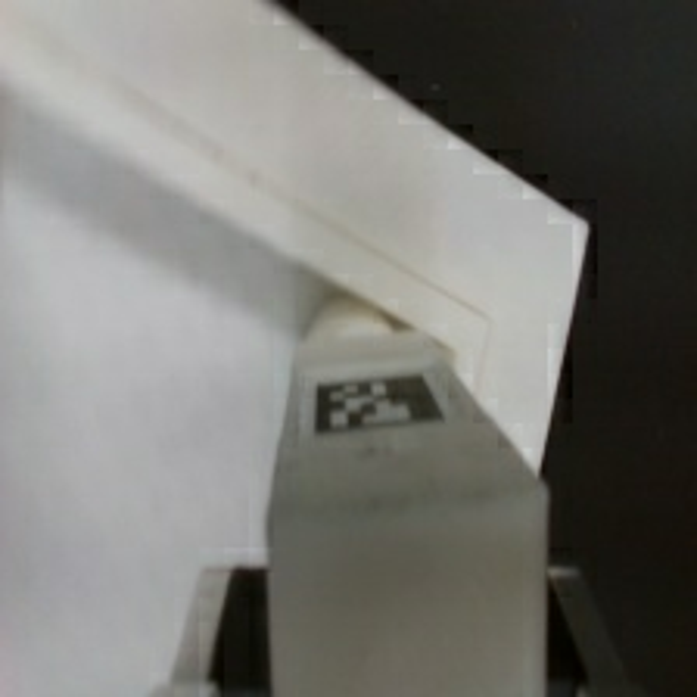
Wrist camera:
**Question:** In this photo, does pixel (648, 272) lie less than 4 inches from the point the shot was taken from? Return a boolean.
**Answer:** false

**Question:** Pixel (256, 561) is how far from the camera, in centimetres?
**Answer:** 15 centimetres

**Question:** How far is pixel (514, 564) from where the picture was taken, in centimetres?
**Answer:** 6 centimetres

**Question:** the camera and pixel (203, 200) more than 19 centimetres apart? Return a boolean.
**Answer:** false

